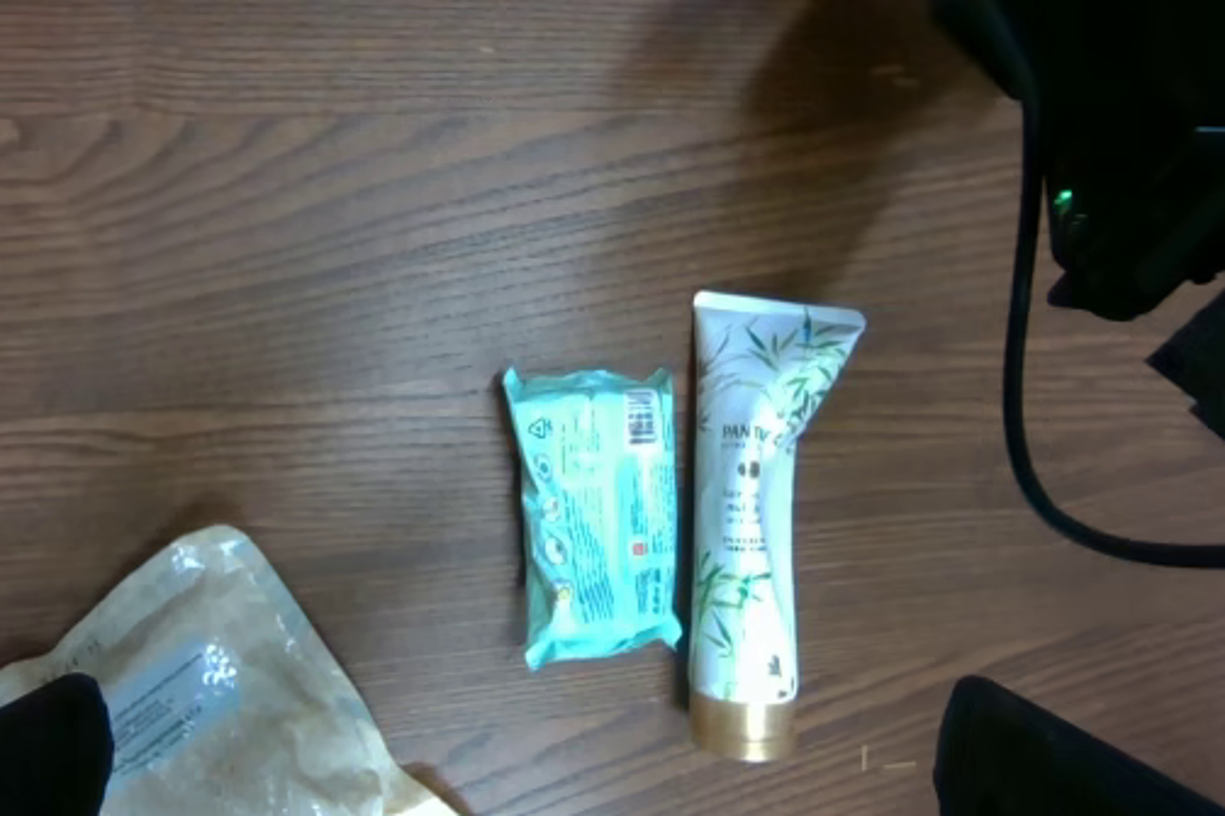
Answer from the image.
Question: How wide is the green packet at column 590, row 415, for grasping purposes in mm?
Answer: 69

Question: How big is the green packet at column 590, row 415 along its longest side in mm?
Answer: 124

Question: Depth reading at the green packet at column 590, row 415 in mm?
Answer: 346

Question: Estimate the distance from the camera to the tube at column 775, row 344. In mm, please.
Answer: 359

